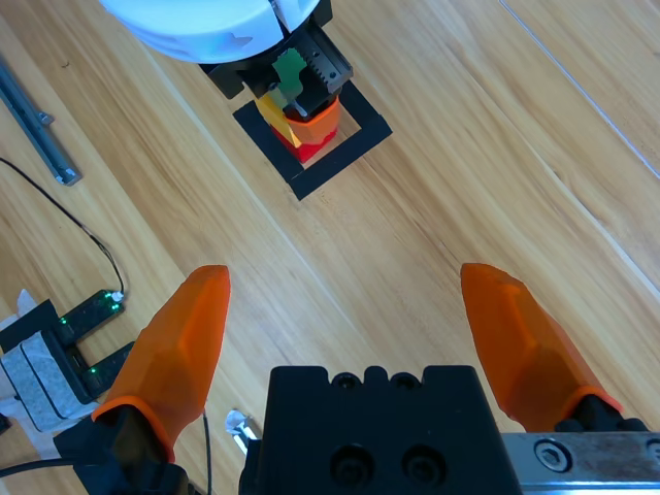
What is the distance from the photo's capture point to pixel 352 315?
34.1 cm

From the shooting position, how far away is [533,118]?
352 mm

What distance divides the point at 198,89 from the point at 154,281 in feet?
0.584

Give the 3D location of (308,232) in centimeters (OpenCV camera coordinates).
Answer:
(-1.8, -2.0, 35.0)

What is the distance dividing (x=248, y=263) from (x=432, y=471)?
0.975ft

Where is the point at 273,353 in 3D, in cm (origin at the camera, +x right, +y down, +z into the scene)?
(-4.7, 8.2, 34.1)

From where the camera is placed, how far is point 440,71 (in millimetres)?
360

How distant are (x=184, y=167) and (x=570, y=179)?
0.338 metres

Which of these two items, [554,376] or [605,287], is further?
[605,287]

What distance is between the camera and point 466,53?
14.19 inches

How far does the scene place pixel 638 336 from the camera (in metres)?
0.330

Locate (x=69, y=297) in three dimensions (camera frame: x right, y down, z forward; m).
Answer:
(-0.228, 0.036, 0.351)

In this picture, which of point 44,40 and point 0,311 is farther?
point 44,40

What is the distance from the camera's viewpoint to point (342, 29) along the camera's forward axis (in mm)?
367

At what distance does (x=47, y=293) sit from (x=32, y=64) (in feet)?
0.710

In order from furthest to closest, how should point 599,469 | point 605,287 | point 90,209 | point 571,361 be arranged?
1. point 90,209
2. point 605,287
3. point 571,361
4. point 599,469

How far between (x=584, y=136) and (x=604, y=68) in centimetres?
6.6

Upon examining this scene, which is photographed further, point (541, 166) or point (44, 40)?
point (44, 40)

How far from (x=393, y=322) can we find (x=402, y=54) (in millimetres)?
239

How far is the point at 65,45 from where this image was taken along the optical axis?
37.6cm

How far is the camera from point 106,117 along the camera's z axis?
36.8 cm

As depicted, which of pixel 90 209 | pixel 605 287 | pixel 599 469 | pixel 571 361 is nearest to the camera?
pixel 599 469

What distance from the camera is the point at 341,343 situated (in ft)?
1.113
